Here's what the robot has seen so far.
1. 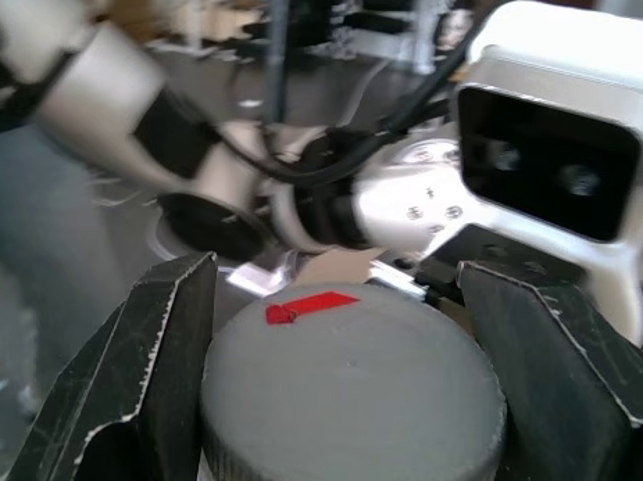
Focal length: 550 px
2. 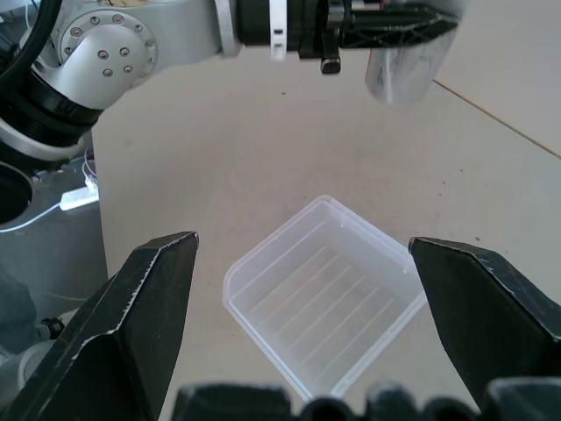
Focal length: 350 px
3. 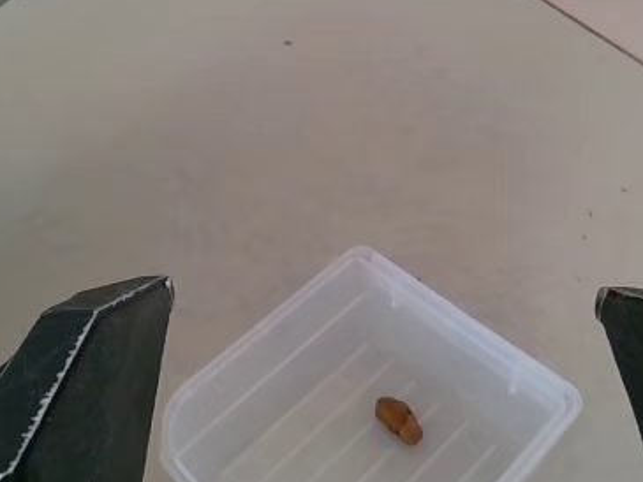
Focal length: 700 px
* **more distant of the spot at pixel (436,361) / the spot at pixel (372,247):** spot at pixel (372,247)
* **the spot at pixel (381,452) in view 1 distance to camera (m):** 0.07
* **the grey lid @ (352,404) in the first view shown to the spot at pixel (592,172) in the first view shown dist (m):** 0.07
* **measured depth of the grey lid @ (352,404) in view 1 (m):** 0.08
